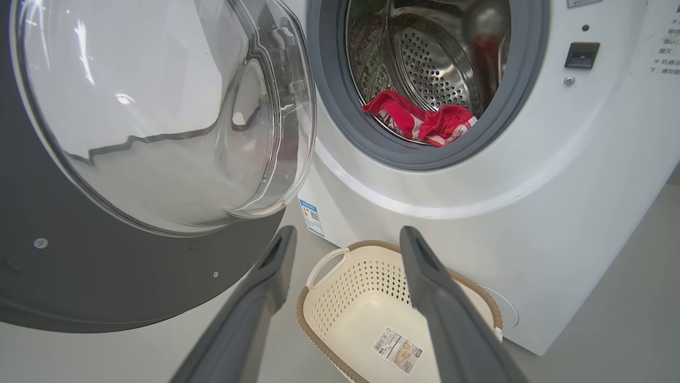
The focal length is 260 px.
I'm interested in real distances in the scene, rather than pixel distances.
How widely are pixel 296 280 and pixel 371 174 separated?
359 mm

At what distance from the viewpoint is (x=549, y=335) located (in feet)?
1.302

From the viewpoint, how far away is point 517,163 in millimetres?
312

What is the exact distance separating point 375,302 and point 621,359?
45.7cm

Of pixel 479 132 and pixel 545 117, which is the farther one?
pixel 479 132

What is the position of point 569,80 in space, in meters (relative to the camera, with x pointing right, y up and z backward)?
(0.222, 0.129, -0.239)

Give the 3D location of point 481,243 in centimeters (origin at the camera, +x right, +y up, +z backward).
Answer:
(21.5, -4.5, -39.1)

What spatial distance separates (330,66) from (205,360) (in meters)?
0.497

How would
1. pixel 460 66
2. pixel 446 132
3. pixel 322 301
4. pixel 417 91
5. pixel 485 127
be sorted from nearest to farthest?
pixel 485 127
pixel 446 132
pixel 322 301
pixel 460 66
pixel 417 91

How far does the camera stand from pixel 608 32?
0.666ft

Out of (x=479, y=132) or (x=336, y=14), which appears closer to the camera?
(x=479, y=132)

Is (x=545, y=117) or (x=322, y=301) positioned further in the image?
(x=322, y=301)

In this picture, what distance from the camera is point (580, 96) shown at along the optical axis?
239 millimetres

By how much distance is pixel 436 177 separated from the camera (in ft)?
1.332

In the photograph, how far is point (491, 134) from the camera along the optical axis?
0.315m

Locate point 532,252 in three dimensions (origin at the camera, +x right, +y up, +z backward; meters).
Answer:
(0.259, -0.052, -0.343)

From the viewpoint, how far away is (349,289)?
575 millimetres

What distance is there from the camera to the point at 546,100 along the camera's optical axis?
0.261 m

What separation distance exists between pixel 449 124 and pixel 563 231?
21.8cm

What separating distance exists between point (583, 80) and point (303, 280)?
632 millimetres

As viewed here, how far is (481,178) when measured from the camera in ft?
1.168

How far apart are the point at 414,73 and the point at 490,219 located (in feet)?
1.772

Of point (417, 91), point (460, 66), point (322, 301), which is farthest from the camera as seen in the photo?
point (417, 91)
